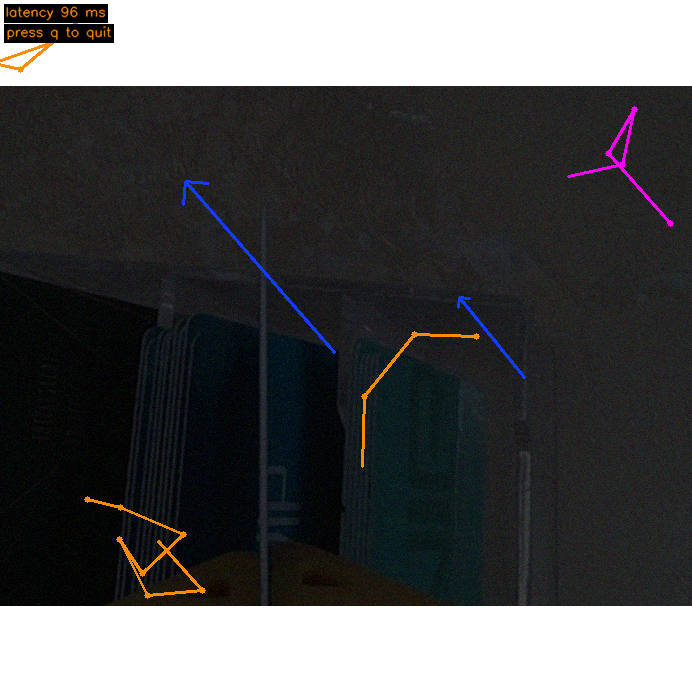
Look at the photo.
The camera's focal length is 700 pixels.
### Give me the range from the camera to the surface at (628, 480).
approximately 0.177 m

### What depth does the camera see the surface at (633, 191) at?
approximately 0.190 m

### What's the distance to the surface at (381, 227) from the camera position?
approximately 0.188 m

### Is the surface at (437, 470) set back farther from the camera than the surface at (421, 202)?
no

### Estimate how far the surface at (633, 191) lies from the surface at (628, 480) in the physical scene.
approximately 0.074 m

